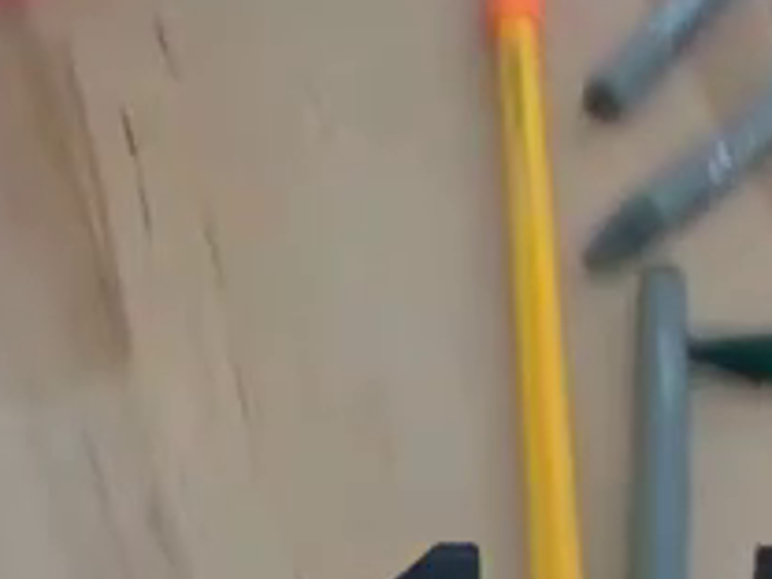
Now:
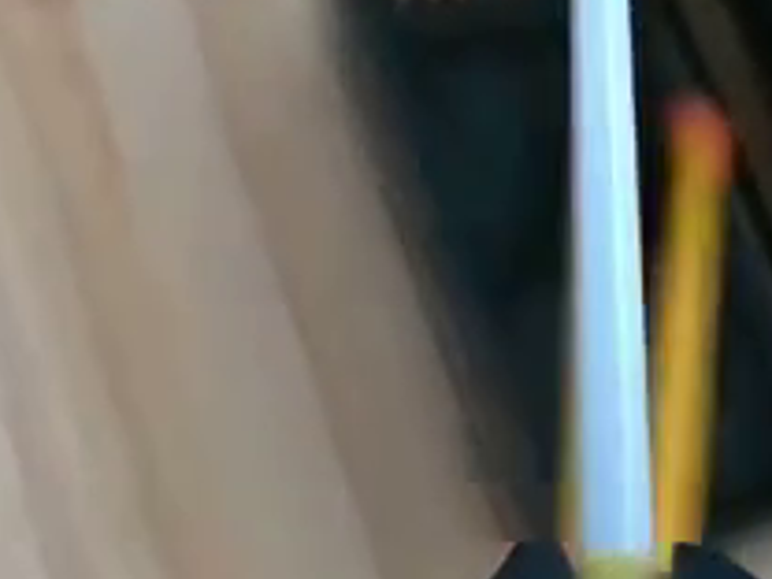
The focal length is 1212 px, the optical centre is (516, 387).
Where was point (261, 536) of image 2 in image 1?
out of view
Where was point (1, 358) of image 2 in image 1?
out of view
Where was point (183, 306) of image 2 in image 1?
out of view
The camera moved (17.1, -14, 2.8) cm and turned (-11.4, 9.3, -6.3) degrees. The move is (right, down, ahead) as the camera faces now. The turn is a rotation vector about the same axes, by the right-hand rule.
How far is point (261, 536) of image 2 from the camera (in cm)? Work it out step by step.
Same point in image 1: out of view, so can't triangulate
Depth by eye ≈ 22.9 cm
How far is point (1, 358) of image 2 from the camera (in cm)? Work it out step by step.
Same point in image 1: out of view, so can't triangulate
Depth by eye ≈ 22.5 cm
